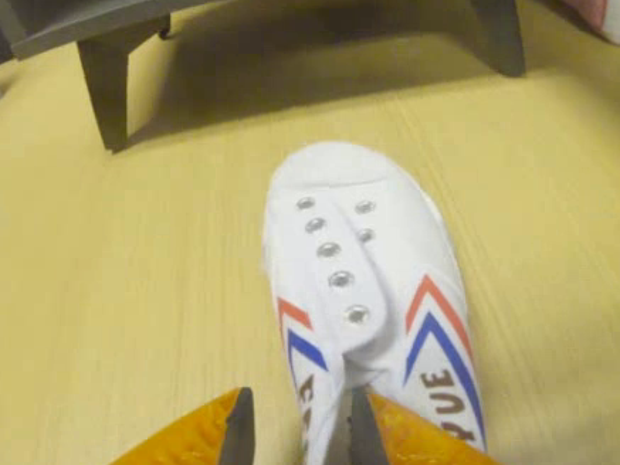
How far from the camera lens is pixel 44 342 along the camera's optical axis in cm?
25.1

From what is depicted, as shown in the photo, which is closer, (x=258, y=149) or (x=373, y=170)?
(x=373, y=170)

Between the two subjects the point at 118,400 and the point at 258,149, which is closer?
the point at 118,400

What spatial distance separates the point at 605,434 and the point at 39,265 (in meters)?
0.36

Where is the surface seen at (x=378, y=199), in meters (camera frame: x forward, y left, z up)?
(0.219, -0.032, 0.018)

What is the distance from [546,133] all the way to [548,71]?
96mm

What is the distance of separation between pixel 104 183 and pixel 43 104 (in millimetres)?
231

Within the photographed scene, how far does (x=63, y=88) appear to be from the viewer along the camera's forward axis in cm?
46.7

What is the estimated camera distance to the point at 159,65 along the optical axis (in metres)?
0.43

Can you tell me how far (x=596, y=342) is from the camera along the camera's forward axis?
0.646 ft

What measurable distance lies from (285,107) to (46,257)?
222mm

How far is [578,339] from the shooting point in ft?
0.66

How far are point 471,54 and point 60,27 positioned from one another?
331mm

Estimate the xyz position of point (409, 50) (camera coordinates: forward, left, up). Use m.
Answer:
(0.382, -0.089, 0.187)

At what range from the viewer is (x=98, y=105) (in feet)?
1.06

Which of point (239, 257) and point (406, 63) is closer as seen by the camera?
point (239, 257)

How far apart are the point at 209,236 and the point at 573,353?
8.69 inches

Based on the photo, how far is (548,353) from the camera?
19.9cm

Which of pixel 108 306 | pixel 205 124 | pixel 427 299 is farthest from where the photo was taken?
pixel 205 124

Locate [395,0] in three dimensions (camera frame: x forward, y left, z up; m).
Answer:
(0.460, -0.096, 0.301)

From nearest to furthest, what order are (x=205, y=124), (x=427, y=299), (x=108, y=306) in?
1. (x=427, y=299)
2. (x=108, y=306)
3. (x=205, y=124)

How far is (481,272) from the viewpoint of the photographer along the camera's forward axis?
0.23 meters

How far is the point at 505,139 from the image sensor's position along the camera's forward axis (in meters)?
0.29
